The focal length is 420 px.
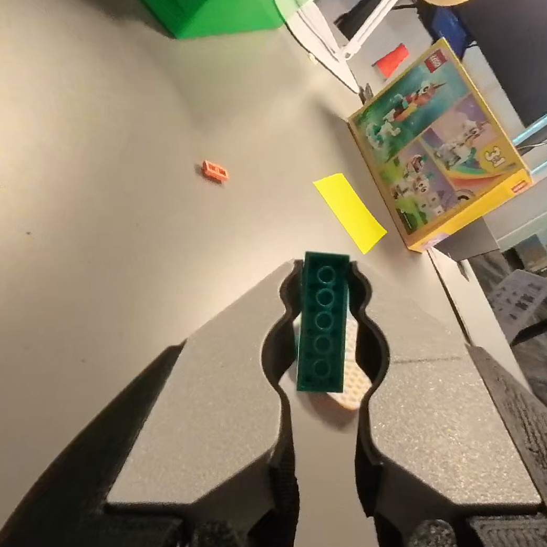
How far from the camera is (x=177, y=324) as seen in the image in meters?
0.19

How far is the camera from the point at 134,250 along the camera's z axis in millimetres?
199

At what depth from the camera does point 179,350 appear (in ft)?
0.32

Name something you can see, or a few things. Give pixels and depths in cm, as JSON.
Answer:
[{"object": "printed toy box", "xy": [440, 153], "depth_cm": 45.3}, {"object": "yellow paper strip", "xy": [349, 212], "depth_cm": 40.3}, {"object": "small orange brick", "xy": [214, 171], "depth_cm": 26.7}, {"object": "plain grey table", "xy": [3, 104], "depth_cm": 19.5}]

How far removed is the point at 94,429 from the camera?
7.9 cm

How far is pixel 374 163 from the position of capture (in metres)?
0.51

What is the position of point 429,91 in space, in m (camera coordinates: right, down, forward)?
(0.180, -0.203, 0.473)

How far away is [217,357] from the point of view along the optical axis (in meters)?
0.09

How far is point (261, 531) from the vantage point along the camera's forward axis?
0.16 m

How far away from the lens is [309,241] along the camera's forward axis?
316mm
